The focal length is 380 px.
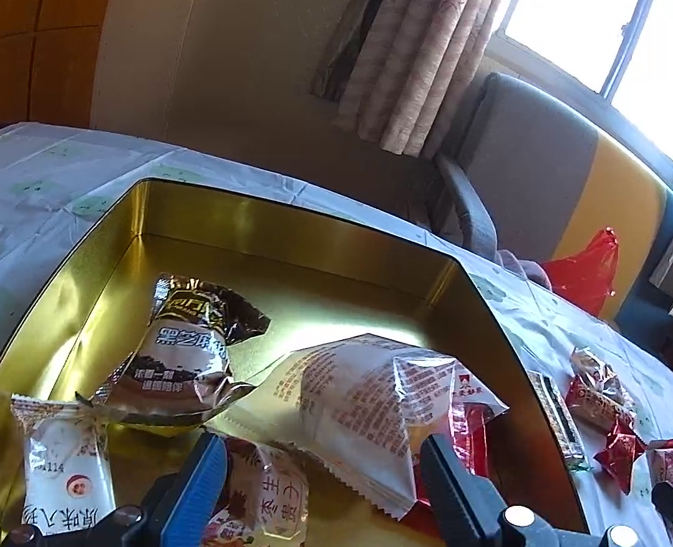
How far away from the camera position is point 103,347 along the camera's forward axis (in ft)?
0.62

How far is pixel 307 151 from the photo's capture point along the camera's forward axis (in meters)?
1.35

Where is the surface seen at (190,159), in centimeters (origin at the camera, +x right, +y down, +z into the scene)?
(-18.4, -15.1, 45.3)

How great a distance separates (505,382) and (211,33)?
1.47 m

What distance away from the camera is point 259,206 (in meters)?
0.29

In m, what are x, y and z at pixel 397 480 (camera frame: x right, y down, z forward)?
(0.022, 0.072, 0.119)

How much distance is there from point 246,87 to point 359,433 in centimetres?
139.6

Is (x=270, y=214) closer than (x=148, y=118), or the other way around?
(x=270, y=214)

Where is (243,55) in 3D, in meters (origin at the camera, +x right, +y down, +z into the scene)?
(-0.321, -0.807, 1.207)

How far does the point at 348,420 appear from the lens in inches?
5.61

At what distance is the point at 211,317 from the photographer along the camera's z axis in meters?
0.20

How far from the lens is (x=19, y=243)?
238 mm

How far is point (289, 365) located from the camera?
0.559 feet

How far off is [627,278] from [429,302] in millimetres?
1181

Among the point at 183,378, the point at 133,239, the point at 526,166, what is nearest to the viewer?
the point at 183,378

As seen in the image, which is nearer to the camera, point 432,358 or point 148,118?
point 432,358

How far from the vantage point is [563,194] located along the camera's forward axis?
101.9 centimetres

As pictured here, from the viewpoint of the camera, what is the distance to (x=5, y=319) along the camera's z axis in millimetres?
179

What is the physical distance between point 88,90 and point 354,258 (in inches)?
65.45

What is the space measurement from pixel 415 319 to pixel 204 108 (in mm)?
1340

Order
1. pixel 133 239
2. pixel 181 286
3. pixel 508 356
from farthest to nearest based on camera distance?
pixel 133 239
pixel 508 356
pixel 181 286

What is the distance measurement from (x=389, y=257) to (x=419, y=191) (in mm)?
1094

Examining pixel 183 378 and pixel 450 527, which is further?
pixel 183 378
